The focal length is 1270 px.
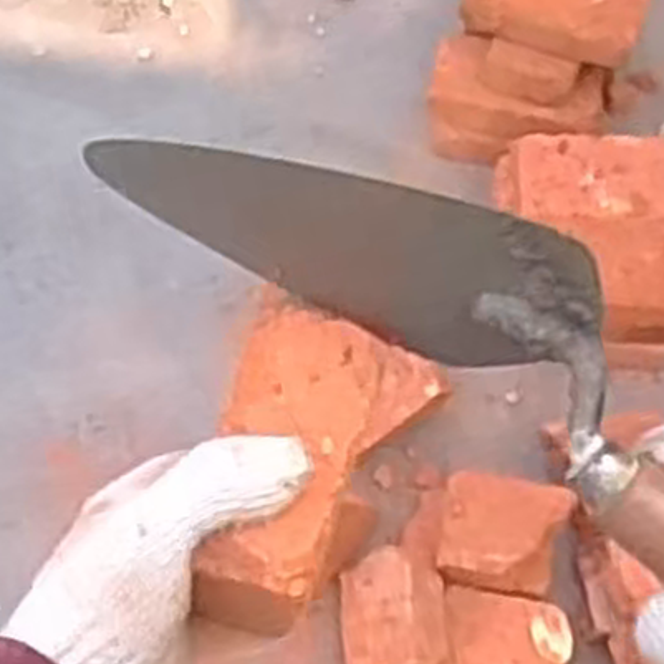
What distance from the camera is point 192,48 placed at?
1667 mm

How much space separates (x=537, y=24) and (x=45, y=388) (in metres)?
0.706

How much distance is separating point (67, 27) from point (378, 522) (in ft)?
2.561

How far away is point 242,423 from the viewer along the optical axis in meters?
0.436

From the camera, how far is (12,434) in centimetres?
142.9

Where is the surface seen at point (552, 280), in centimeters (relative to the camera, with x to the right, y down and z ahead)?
(6.8, -1.6, 41.3)

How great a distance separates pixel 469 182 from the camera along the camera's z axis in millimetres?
1607

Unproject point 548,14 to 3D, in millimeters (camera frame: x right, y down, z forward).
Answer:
(244, -363, 1510)

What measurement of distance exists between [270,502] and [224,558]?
0.091 ft

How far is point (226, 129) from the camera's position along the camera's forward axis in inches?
63.22

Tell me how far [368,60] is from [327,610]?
711 mm

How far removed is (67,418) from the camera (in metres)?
1.448

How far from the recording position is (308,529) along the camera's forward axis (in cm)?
42.1

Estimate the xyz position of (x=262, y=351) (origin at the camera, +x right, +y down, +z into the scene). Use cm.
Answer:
(-2.4, 0.7, 44.2)

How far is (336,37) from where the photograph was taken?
5.446ft

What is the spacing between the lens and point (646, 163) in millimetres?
1484
